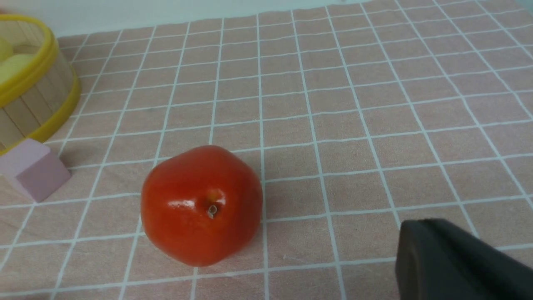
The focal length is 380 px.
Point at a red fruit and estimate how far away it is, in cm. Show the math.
Pixel: (202, 204)
Edges: (145, 233), (258, 180)
Size in pixels = √((258 − 145)² + (233 − 180)²) = 125 px
True size ≈ 7.7 cm
Distance from the camera = focal length × true size ÷ size in pixels = 380 × 7.7 ÷ 125 = 23.4 cm
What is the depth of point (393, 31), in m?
0.469
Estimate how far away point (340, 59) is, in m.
0.435
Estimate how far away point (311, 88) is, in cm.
40.2
